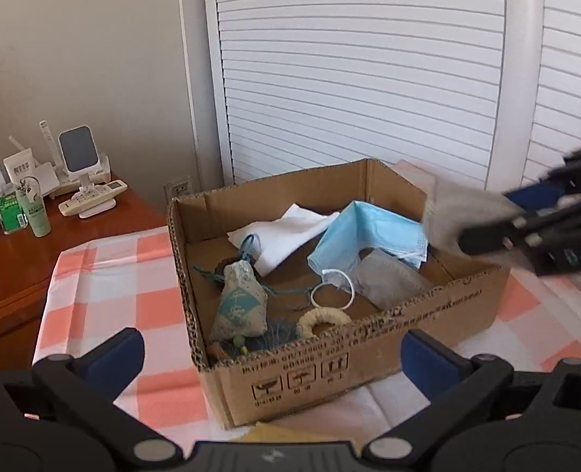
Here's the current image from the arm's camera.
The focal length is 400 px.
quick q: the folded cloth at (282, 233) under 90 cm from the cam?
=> Yes
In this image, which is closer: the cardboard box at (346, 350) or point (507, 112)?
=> The cardboard box at (346, 350)
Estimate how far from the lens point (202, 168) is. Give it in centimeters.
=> 111.5 cm
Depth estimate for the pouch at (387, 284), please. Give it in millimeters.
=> 344 mm
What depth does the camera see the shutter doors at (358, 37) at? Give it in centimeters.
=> 62.1 cm
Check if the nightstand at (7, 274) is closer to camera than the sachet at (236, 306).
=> No
